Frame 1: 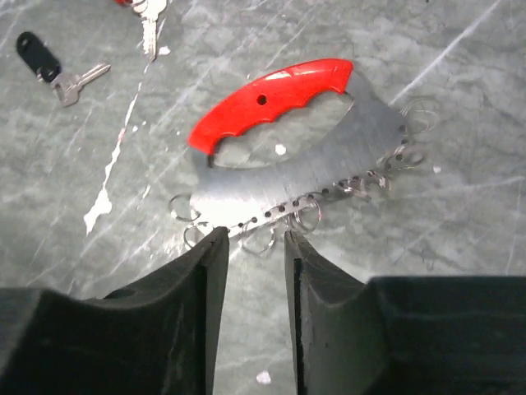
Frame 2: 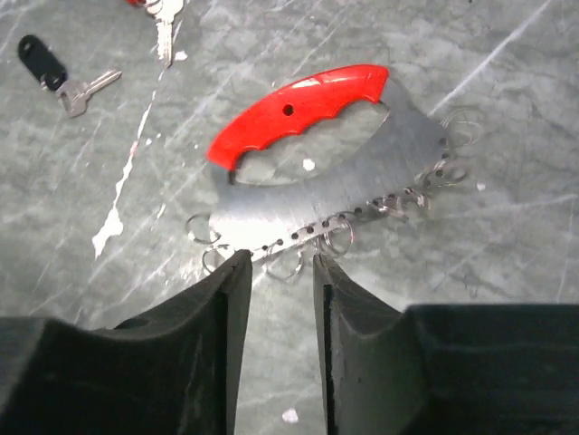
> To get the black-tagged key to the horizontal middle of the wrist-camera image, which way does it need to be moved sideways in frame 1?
right
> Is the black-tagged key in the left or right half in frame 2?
left
